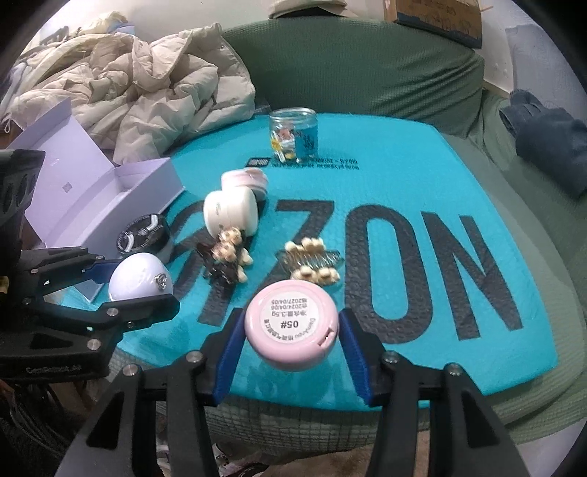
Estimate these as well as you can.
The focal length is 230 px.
When point (124, 206) and point (120, 280) are compared by distance to the camera, the closer is point (120, 280).
Point (224, 290) lies at roughly 20 cm from the camera.
In camera coordinates, point (387, 183) has a depth of 29 cm.
Looking through the camera, point (124, 202) is about 22 cm away.
The nearer to the camera, of point (422, 96) and point (157, 375), is point (157, 375).
